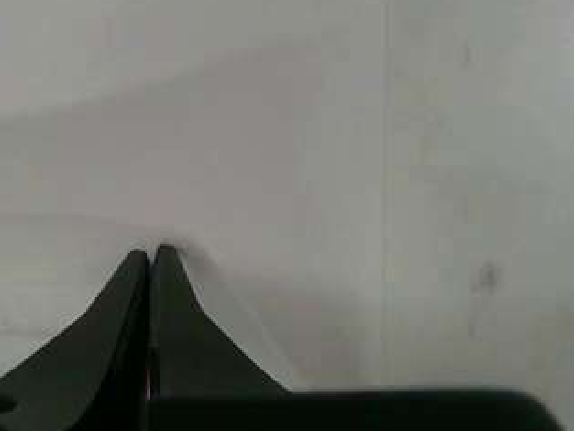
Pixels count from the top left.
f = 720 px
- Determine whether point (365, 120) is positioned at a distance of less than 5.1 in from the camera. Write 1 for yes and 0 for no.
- 0
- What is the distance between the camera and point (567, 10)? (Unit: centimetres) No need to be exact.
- Approximately 25 cm
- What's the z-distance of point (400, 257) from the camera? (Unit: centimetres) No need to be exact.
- Approximately 28 cm
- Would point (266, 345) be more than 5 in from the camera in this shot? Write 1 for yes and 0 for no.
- 1
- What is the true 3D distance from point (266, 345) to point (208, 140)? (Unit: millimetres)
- Approximately 90 mm
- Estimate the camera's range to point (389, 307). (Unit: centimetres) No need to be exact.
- Approximately 28 cm
